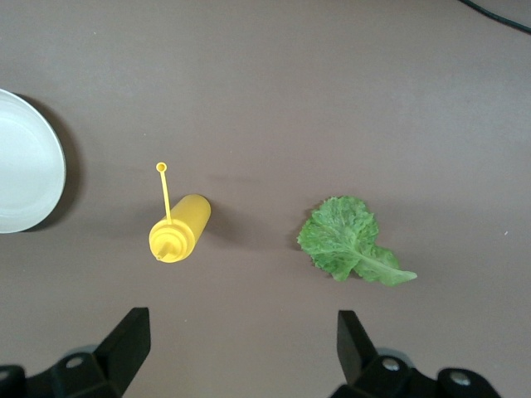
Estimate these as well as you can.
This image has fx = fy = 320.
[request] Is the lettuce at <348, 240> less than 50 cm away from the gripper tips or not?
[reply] Yes.
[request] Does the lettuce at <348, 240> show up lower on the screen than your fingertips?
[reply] No.
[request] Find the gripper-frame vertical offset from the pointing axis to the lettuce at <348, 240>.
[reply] Down by 3.0 cm.
